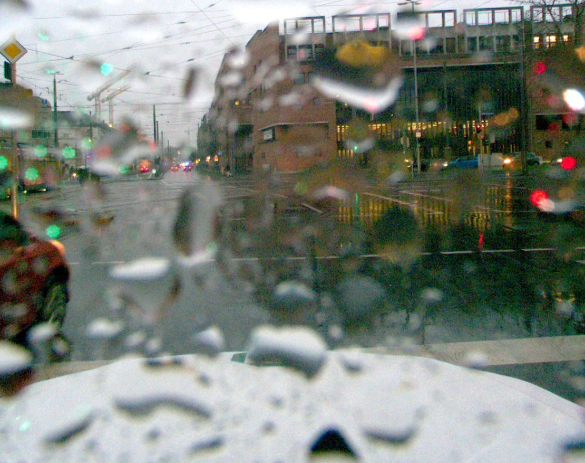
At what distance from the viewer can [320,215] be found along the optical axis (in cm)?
1435

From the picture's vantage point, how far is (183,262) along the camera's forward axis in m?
7.76

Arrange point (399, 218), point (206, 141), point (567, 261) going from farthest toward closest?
point (206, 141), point (399, 218), point (567, 261)

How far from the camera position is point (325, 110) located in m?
65.3

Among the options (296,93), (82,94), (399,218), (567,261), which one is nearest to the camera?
(567,261)

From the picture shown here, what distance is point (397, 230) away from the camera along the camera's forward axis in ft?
142

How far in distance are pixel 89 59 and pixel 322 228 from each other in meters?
6.27

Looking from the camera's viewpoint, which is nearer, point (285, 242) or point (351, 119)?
point (285, 242)

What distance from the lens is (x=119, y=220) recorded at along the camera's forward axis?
13.8m

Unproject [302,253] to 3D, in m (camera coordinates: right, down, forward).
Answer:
(0.14, 0.33, 8.51)

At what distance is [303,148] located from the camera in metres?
66.0

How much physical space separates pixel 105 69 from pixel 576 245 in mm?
9742

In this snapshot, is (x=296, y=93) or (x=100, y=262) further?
(x=296, y=93)

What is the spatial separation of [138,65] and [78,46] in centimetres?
131

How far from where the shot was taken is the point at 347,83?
2540 inches

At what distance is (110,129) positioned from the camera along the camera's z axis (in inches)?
435

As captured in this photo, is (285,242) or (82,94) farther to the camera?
(82,94)

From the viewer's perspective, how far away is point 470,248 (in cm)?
884

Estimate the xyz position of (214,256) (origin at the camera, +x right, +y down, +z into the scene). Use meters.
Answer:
(-1.26, 0.38, 8.27)

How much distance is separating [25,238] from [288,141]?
207ft

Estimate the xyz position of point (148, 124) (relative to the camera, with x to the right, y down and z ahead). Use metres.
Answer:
(-16.18, -11.75, 55.32)

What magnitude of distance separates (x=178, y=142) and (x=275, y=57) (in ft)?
59.7

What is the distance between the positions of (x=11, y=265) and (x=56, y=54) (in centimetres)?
807
